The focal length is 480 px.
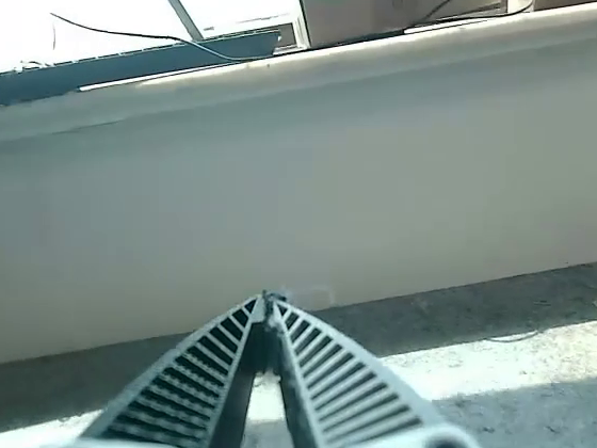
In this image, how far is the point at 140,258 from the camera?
0.51 m

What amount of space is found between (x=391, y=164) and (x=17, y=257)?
0.40 metres

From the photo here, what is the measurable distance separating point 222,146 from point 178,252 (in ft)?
0.41

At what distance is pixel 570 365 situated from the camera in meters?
0.39

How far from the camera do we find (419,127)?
475 millimetres

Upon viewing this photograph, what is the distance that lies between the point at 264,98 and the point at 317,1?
0.10 m

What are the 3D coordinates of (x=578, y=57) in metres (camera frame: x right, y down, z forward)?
(0.264, -0.158, 0.458)

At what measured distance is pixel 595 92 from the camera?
1.542 feet

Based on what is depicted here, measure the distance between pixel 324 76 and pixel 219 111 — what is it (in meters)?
0.11

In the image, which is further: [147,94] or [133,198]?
[133,198]

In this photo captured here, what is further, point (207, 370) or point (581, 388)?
point (581, 388)

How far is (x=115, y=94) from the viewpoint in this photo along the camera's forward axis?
0.43 m

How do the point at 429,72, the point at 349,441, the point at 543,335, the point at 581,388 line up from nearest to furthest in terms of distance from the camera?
the point at 349,441, the point at 581,388, the point at 543,335, the point at 429,72

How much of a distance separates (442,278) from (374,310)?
86mm

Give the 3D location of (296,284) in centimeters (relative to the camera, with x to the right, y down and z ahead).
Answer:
(-0.2, 6.6, 52.6)

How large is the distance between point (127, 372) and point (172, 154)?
222 mm

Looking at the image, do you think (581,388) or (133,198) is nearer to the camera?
(581,388)

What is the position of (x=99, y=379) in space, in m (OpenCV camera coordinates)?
(-0.198, 0.154, 0.477)

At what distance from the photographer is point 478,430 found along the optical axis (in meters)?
0.34

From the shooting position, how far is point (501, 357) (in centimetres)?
41.0

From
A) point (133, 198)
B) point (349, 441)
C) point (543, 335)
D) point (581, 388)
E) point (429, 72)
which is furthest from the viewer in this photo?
point (133, 198)

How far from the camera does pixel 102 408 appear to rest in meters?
0.44

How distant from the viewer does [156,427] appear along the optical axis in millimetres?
81
